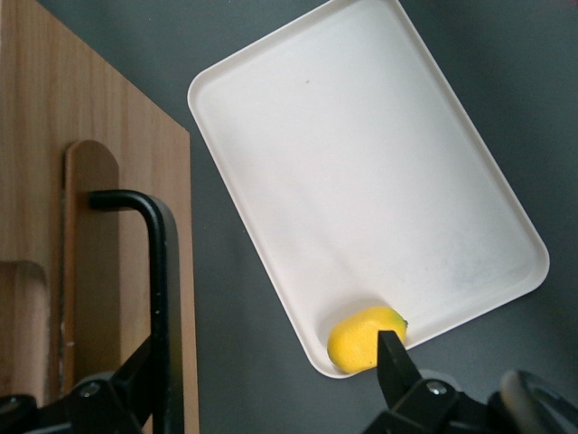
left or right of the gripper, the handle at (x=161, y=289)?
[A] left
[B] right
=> [A] left
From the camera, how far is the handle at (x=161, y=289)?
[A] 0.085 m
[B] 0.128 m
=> [B] 0.128 m
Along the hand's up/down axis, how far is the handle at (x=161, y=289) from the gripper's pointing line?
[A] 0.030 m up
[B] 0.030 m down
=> [A] 0.030 m up
